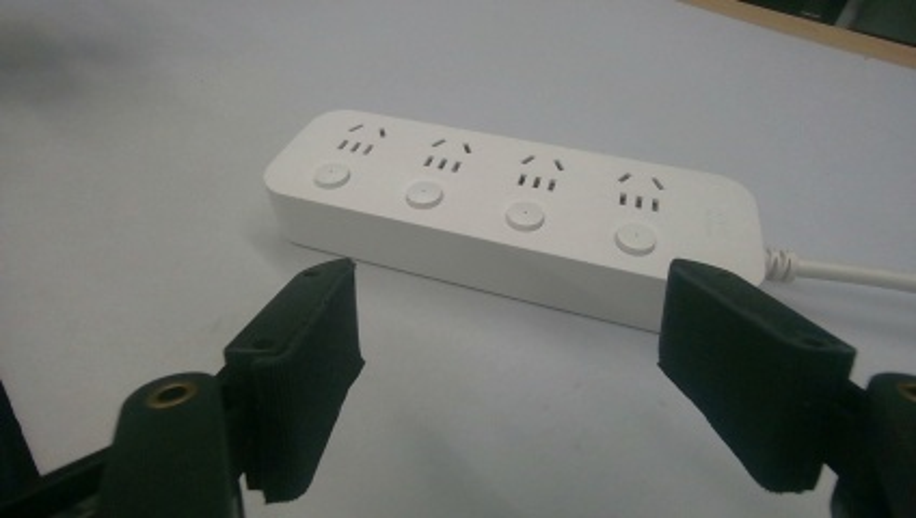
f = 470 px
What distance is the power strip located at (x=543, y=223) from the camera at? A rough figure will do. roughly 18 centimetres
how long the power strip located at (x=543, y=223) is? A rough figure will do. roughly 20 centimetres
